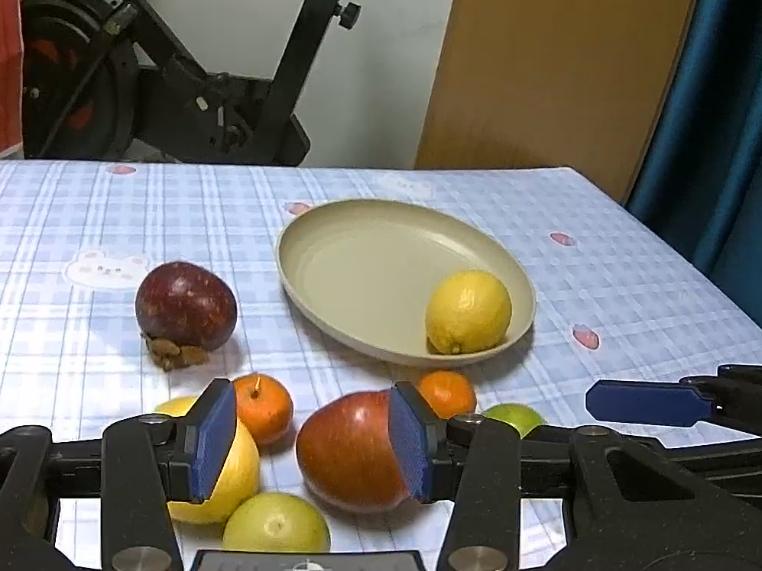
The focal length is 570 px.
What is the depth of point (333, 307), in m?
0.391
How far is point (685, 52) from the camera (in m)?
0.595
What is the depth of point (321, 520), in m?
0.225
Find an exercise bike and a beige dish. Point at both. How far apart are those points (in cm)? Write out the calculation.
Exercise bike: at (92, 98), depth: about 120.7 cm
Beige dish: at (359, 267), depth: about 43.5 cm
Gap in the image plane: about 64.7 cm
Depth gap = 120.7 - 43.5 = 77.2 cm
Total distance = sqrt(gap in the image plane^2 + depth gap^2) = sqrt(64.7^2 + 77.2^2) = 100.7 cm
